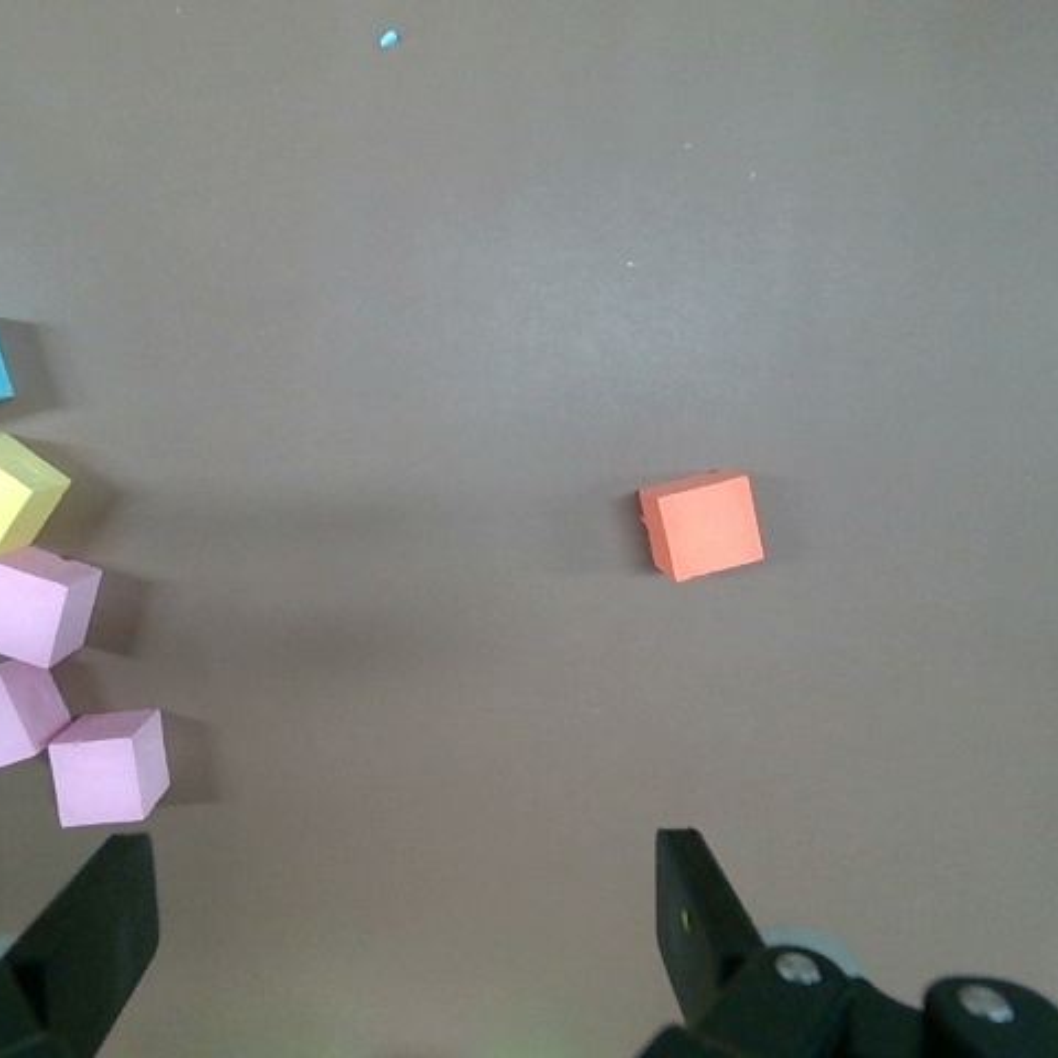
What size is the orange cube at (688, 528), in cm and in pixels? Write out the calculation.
Real size ≈ 7.3 cm
Edges: (648, 539), (757, 511)
Size in pixels = √((757 - 648)² + (539 - 511)²) = 113 px
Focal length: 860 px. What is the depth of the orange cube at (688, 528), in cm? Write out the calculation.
Depth = focal length · real size / size in pixels = 860 · 7.3 / 113 = 55.6 cm
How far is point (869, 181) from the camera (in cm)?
57.9
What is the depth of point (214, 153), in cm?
57.6
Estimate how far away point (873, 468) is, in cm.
61.2
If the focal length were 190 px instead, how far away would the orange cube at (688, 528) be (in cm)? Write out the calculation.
Depth = focal length · real size / size in pixels = 190 · 7.3 / 113 = 12.3 cm
